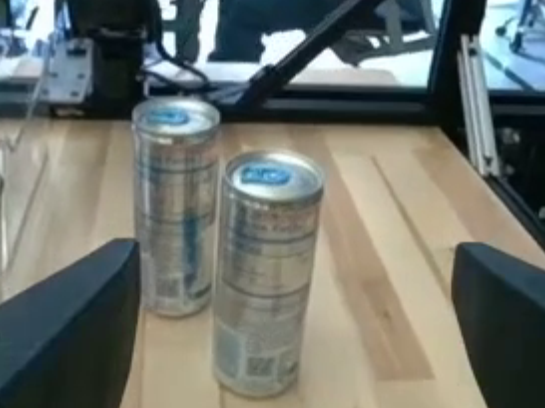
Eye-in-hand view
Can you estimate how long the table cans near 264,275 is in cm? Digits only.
14.2
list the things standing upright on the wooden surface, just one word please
cans
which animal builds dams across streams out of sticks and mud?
the beaver
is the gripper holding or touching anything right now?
no, the gripper is open and isn't holding anything.
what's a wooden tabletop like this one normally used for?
it's normally used as a flat surface to put things on or work at.
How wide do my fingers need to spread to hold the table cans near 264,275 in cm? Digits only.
5.0
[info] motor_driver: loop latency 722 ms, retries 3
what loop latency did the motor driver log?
722 ms
